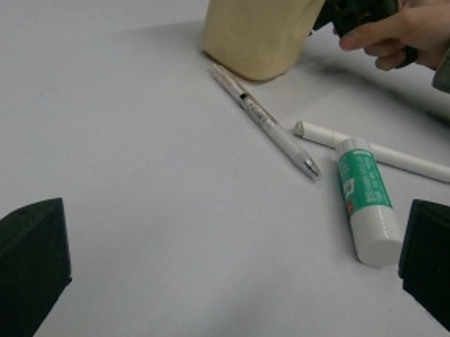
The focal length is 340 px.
With y measured upward from the image's bottom edge, which of the glue stick at (x=375, y=229) or the silver pen at (x=283, y=138) comes first when sorting by y ascending?
the glue stick

After a left-right flip of the image, is the glue stick at (x=375, y=229) to the right or left of the silver pen at (x=283, y=138)?
left

Which is horizontally closer to the image's left edge, the glue stick at (x=375, y=229) or the silver pen at (x=283, y=138)?
the silver pen

